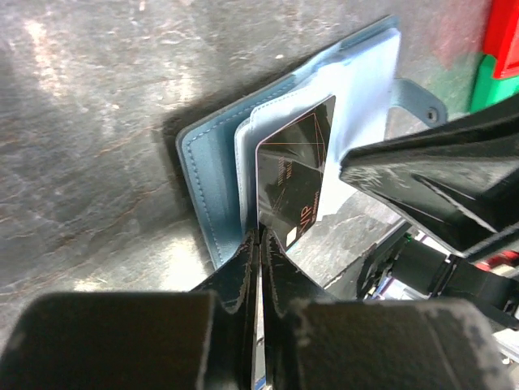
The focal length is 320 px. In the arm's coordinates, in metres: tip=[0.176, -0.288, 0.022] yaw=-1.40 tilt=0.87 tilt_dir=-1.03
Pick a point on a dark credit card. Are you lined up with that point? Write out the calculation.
Dark credit card: at (290, 158)
Going straight down, the gripper lands at: (238, 225)
Error right in the picture ~ 0.019 m
Error up in the picture ~ 0.034 m
Picture right, in the arm's axes = (cos(yaw), sin(yaw)) = (cos(-1.40), sin(-1.40)) = (0.170, -0.985)
Picture up, in the arm's axes = (-sin(yaw), cos(yaw)) = (0.985, 0.170)
Move = error right * picture right + error up * picture up = 0.019 * (0.170, -0.985) + 0.034 * (0.985, 0.170) = (0.037, -0.013) m
Target = tip + move = (0.176, -0.288) + (0.037, -0.013) = (0.213, -0.301) m
Distance to move = sqrt(0.037**2 + (-0.013)**2) = 0.039 m
Lined up (within 0.02 m)? 0.039 >= 0.02, so no
